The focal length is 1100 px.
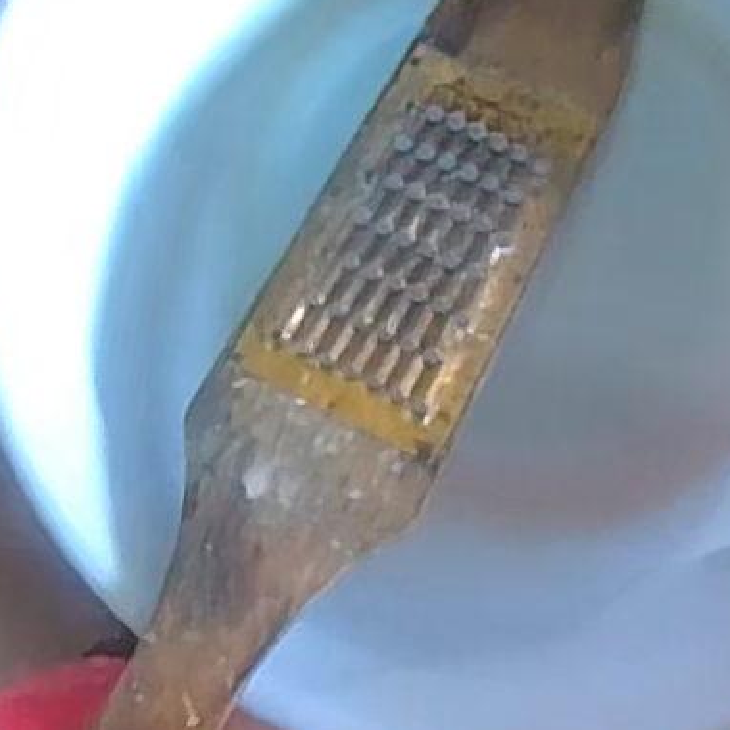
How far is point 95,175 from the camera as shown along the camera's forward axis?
443 millimetres

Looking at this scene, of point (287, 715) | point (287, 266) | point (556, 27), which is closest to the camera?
point (287, 715)

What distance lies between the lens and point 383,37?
509 millimetres

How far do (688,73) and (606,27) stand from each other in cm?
4.4

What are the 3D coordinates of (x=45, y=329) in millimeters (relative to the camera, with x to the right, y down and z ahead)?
(-120, -14, 417)

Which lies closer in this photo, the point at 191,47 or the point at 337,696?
the point at 337,696

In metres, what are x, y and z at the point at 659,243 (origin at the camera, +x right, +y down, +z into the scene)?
(0.137, -0.057, 0.505)

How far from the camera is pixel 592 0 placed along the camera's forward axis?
1.571 feet

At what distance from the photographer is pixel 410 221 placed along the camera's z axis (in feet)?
1.39

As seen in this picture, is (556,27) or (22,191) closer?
(22,191)

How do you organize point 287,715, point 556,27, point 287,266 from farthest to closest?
1. point 556,27
2. point 287,266
3. point 287,715

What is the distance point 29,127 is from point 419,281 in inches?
6.30

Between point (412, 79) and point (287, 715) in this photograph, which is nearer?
point (287, 715)

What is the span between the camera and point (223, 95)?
0.48m

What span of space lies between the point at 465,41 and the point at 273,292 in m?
0.15

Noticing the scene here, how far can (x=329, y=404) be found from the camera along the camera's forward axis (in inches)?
16.05

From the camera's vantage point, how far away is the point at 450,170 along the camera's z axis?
43.4cm

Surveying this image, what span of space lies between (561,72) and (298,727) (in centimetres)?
28.3

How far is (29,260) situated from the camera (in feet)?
1.37

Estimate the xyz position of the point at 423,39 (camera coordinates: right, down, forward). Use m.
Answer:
(0.026, -0.142, 0.468)

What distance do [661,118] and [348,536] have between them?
24.6 cm

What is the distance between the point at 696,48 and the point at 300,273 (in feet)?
0.69

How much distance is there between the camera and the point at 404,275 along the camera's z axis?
41.7 cm
